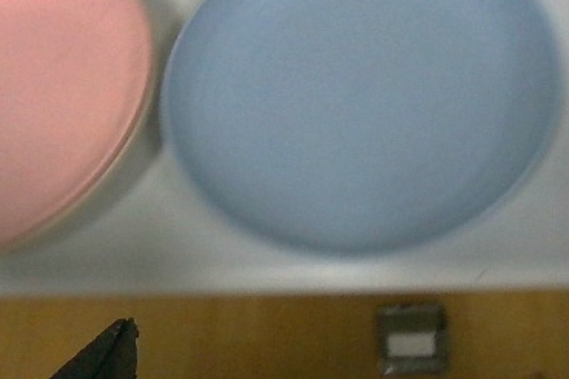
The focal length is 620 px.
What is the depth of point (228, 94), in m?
0.37
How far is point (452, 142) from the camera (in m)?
0.34
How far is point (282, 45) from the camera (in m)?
0.39
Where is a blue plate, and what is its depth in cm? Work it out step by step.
Position in the image: (363, 83)
Edges: (188, 175), (535, 2)
Span in pixels = √((535 − 188)² + (175 − 2)²) = 388 px
True span ≈ 21.9 cm
Distance from the camera = focal length × true span ÷ span in pixels = 620 × 21.9 ÷ 388 = 35.0 cm
